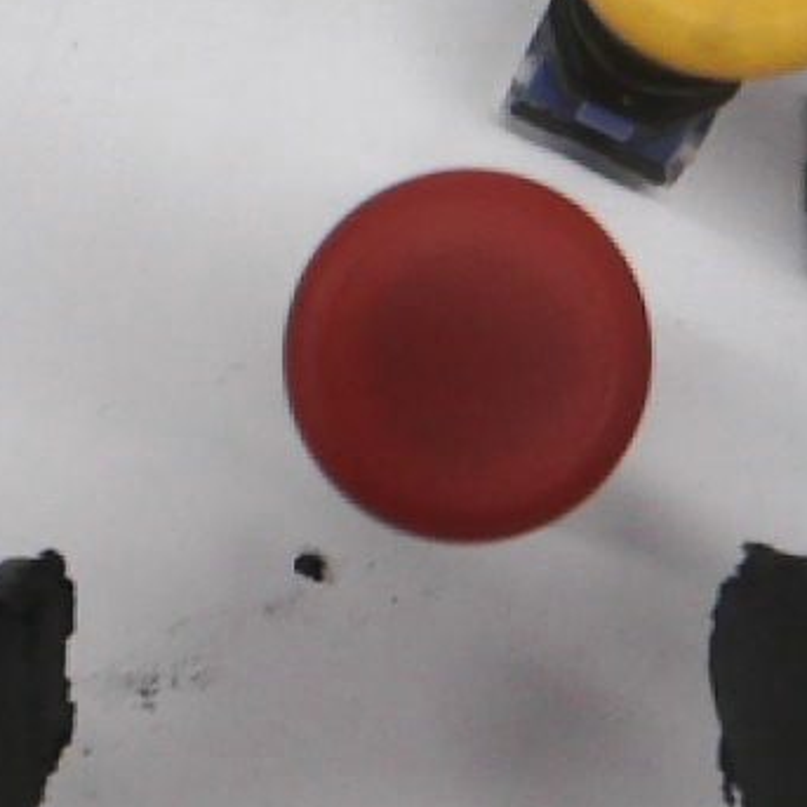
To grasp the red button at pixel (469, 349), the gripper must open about 3.8 cm.
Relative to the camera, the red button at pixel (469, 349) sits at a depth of 11.9 cm.
